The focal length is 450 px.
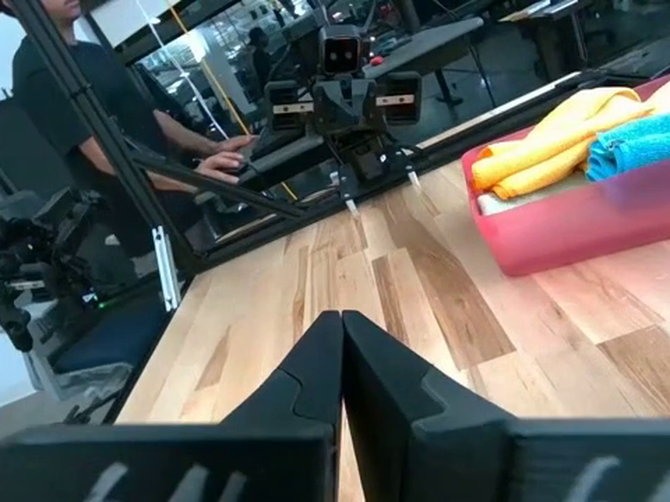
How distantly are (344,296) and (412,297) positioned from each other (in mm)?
89

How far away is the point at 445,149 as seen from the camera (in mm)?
752

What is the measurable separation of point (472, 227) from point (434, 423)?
1.594 feet

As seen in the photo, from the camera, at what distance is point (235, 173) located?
1.145 meters

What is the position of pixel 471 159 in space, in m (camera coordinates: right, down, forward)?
(0.149, -0.101, 0.512)

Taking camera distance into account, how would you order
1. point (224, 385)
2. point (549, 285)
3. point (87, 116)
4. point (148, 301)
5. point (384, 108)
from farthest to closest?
point (148, 301), point (87, 116), point (384, 108), point (224, 385), point (549, 285)

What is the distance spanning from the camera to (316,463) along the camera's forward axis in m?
0.036

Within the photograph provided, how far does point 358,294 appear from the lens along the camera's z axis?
1.630 ft

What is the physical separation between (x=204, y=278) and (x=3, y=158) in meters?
2.447

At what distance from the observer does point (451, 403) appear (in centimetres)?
6.4

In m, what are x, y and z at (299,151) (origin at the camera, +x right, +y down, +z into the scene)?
(-0.090, -0.247, 1.121)

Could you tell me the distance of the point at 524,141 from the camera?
46.6cm

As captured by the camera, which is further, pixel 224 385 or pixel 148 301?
pixel 148 301

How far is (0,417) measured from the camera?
2367 millimetres

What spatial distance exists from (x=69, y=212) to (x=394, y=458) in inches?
42.14

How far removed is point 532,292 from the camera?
0.382m

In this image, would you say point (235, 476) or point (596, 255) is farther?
point (596, 255)
